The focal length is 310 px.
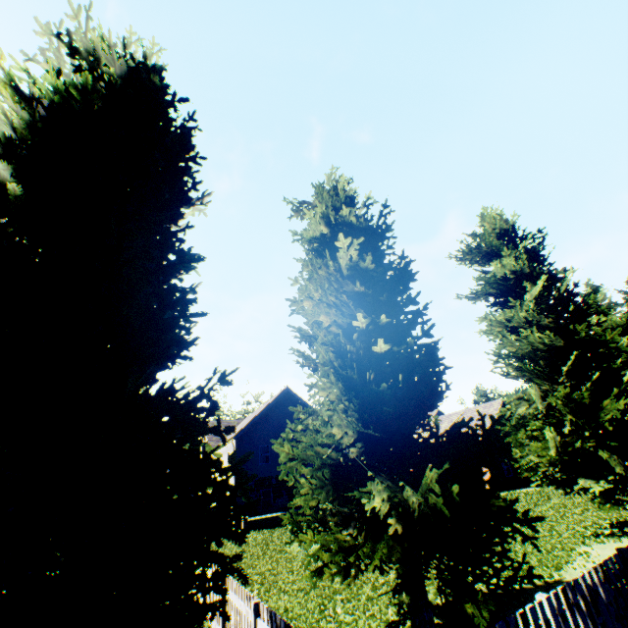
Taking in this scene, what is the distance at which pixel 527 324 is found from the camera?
12.4 m

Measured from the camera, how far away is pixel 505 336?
12609 mm

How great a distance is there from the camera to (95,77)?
563cm

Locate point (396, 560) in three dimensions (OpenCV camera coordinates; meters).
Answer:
(1.35, 4.01, 5.10)

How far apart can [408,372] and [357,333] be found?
1.43m

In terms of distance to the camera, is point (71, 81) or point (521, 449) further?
point (521, 449)

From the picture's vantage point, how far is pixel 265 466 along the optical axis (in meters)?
27.7

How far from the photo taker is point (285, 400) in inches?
1236

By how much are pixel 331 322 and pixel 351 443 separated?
113 inches

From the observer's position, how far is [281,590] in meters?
9.55

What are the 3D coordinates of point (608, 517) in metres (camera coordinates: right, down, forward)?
(11.97, 8.26, 12.74)

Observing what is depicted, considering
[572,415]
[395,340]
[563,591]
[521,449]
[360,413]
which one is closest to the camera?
[563,591]

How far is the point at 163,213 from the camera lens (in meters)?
4.89

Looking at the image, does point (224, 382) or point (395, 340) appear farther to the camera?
point (395, 340)

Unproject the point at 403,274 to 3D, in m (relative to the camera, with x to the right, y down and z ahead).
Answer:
(2.47, -1.09, 8.65)

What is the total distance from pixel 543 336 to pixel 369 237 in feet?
26.6

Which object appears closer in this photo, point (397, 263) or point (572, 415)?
point (397, 263)

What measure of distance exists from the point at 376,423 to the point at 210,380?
4571mm

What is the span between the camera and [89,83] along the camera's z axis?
14.0 ft

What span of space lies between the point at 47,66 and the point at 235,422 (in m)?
41.6

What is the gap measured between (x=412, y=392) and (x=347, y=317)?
230 cm

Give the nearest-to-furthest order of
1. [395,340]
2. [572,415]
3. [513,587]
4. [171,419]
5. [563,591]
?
[171,419] < [563,591] < [513,587] < [395,340] < [572,415]

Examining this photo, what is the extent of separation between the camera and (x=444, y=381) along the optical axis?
6.82m
